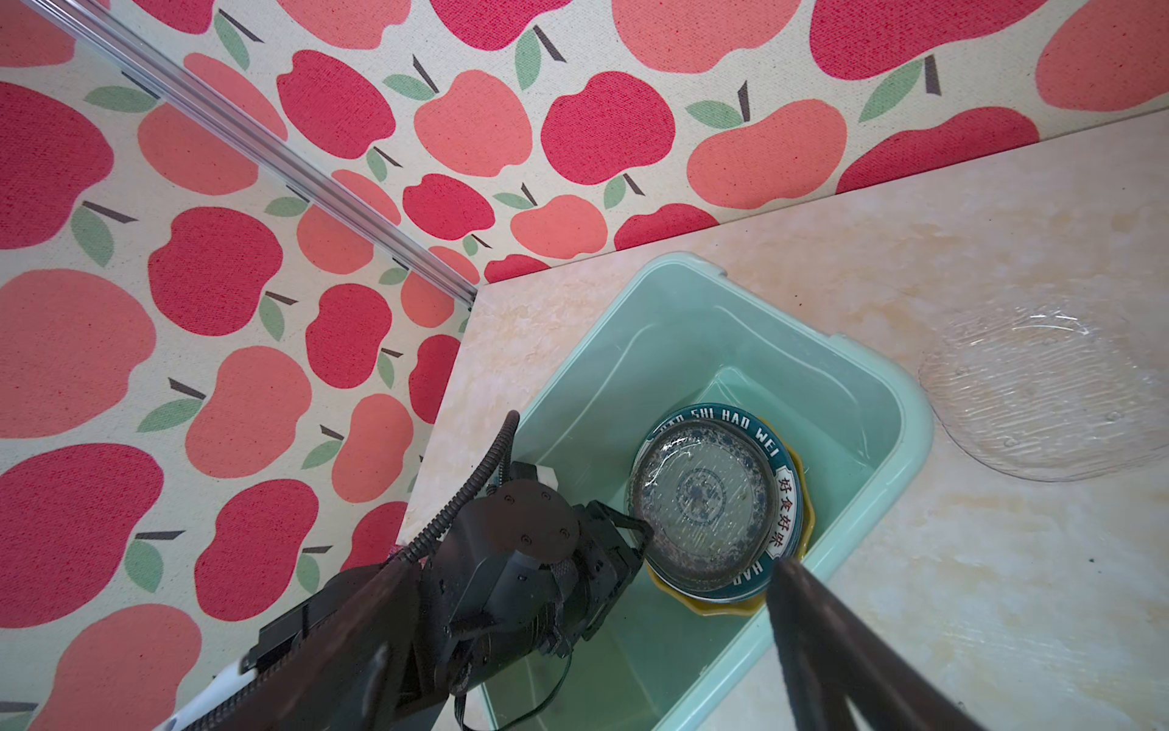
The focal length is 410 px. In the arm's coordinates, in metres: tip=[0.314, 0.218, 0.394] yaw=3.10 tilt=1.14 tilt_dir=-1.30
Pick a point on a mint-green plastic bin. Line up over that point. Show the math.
Mint-green plastic bin: at (688, 341)
Where the gripper would land: (827, 616)
Gap right in the image ~ -0.055 m
Gap up in the image ~ 0.243 m
Image right, in the arm's axes = (cos(yaw), sin(yaw)) = (cos(3.10), sin(3.10)) = (-0.999, 0.042)
Image up, in the arm's axes = (-sin(yaw), cos(yaw)) = (-0.042, -0.999)
Move = gap right * image right + gap up * image up = -0.055 * (-0.999, 0.042) + 0.243 * (-0.042, -0.999) = (0.045, -0.245) m
Goal = tip + move = (0.314, 0.218) + (0.045, -0.245) = (0.359, -0.027) m
Distance to move = sqrt(0.045**2 + (-0.245)**2) = 0.249 m
Lined up to begin with (within 0.02 m)? 0.249 >= 0.02, so no
